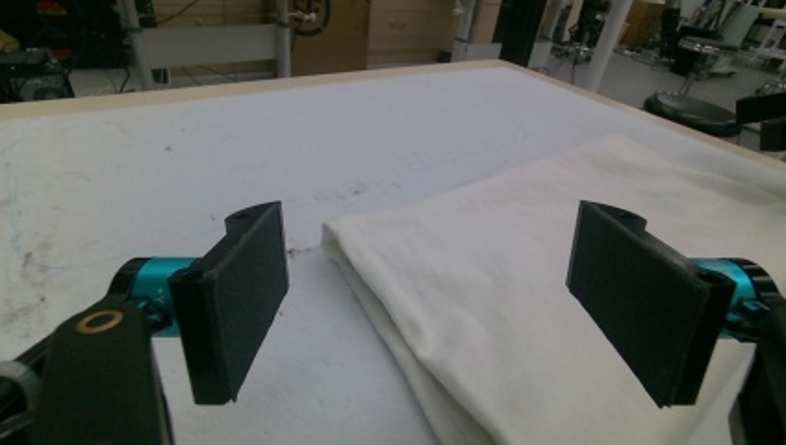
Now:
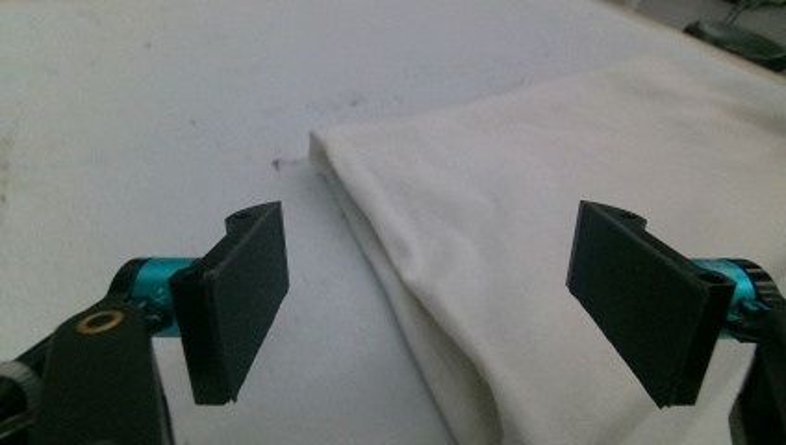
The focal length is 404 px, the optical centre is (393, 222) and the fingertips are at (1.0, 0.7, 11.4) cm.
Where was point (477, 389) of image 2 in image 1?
out of view
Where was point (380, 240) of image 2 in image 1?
[393, 320]
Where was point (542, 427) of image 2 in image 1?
out of view
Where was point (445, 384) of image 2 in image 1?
out of view
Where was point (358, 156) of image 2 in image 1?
[367, 243]
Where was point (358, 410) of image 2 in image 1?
out of view
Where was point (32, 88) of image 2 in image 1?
[67, 193]
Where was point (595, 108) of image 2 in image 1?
[574, 184]
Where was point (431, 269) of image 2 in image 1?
[442, 346]
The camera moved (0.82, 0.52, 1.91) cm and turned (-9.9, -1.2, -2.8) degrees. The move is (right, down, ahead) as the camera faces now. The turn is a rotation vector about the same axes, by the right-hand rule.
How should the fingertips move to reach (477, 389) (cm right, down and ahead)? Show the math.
In image 1: out of view, so can't triangulate
Estimated depth ≈ 13.9 cm
Right of the camera = (x - centre x) × depth / focal length = (477 - 393) × 13.9 / 404 = 2.9 cm
Down from the camera = (y - centre y) × depth / focal length = (389 - 222) × 13.9 / 404 = 5.7 cm
Offset = (right, down, depth) - fingertips = (2.9, 5.7, 13.9) - (1.0, 0.7, 11.4) = (1.9, 5.0, 2.5) cm
If I closed now, would that point be between the fingertips? no
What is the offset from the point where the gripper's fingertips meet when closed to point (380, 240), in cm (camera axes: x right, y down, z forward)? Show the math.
In image 1: (393, 320)
Lens distortion: small
Corrected for the turn = (393, 320) rotated by (9.9, 1.2, 2.8) degrees = (398, 248)
Shift in x = 398 - 380 = 18 px
Pixels from centre = 398 - 393 = 5 px
Depth = (focal length × move right - pixels from centre × move ahead) / shift = (404 × 0.82 - 5 × 1.91) / 18 = (331.28 - 9.55) / 18 = 321.73 / 18 = 17.9 cm
Right of the camera = (x - centre x) × depth / focal length = (380 - 393) × 17.9 / 404 = -0.6 cm
Down from the camera = (y - centre y) × depth / focal length = (240 - 222) × 17.9 / 404 = 0.8 cm
Offset = (right, down, depth) - fingertips = (-0.6, 0.8, 17.9) - (1.0, 0.7, 11.4) = (-1.6, 0.1, 6.5) cm
If I closed now, would that point be between the fingertips? no
